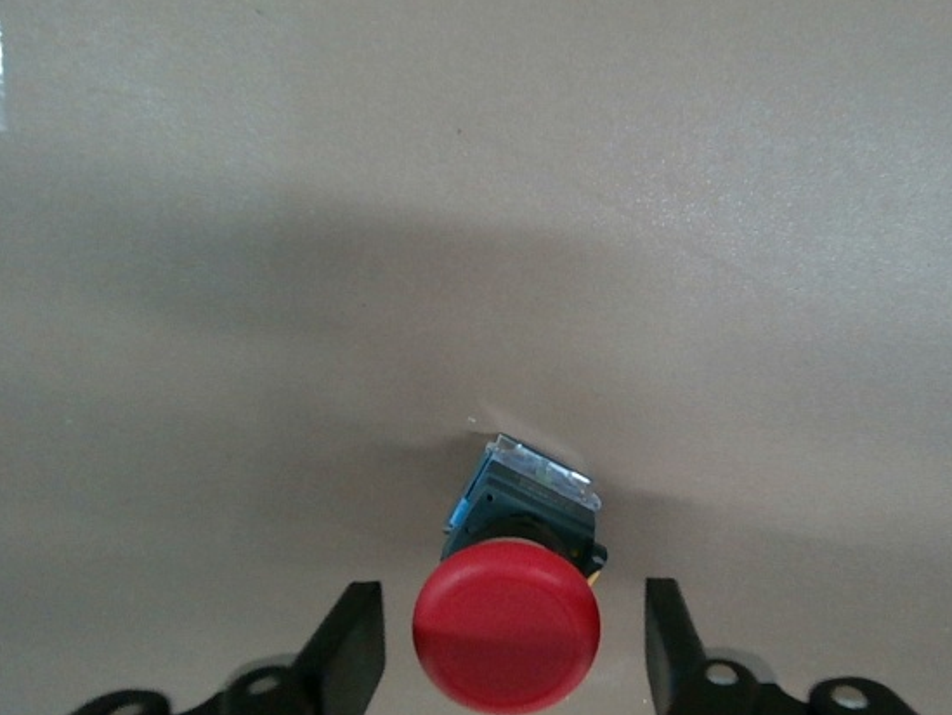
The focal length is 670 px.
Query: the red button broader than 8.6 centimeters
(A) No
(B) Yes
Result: A
